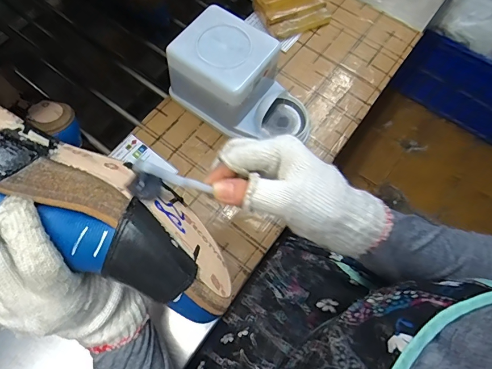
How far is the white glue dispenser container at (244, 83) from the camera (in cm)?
47.0
